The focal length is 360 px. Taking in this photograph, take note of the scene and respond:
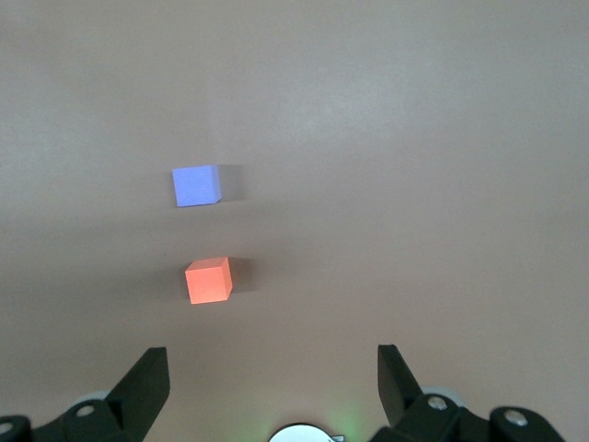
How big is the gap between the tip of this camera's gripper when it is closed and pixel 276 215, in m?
0.474

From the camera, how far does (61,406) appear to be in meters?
0.697

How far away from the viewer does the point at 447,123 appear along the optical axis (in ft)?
1.984

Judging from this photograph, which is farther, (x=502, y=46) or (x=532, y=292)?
(x=532, y=292)

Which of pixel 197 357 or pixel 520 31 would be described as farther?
pixel 197 357

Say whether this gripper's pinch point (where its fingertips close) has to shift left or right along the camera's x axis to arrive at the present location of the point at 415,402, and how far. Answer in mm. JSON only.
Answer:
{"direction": "right", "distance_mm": 47}

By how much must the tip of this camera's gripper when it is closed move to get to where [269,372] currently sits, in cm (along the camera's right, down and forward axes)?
(-4.3, 23.4, 53.0)

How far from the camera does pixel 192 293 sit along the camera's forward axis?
1.949 feet

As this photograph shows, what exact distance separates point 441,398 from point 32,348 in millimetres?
804

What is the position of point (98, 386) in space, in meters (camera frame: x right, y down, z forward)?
(-0.389, 0.321, 0.691)

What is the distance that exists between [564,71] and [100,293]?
0.898m

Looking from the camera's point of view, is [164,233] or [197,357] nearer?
[164,233]

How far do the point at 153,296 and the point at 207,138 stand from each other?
30.6 centimetres

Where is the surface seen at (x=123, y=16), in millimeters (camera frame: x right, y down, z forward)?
(-275, -328, 560)

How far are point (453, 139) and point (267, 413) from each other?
631mm

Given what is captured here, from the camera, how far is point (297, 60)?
0.579 meters

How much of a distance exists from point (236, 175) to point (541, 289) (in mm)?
609

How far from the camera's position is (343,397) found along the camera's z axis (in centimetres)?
70.9

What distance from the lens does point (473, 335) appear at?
687 mm

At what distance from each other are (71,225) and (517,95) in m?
0.804

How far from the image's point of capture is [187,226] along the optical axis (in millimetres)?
632

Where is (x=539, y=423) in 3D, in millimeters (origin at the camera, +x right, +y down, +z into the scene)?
(64, 53, 93)

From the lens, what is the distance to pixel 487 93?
1.953 feet

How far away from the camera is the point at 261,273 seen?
0.653 m

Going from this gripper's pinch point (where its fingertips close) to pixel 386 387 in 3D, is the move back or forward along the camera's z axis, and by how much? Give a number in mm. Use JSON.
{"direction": "back", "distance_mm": 22}
